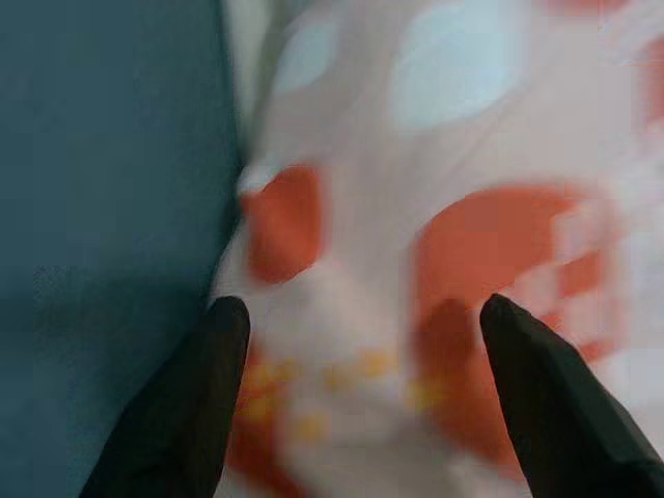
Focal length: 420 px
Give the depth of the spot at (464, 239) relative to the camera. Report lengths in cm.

12.0

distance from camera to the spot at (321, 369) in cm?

12.3

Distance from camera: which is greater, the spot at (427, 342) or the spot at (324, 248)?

spot at (324, 248)

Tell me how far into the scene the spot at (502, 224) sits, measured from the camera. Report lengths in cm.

11.9

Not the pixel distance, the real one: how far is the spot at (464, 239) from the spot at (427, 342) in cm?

3.1

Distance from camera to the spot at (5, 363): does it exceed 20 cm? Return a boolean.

false

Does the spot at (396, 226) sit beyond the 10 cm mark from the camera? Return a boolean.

true

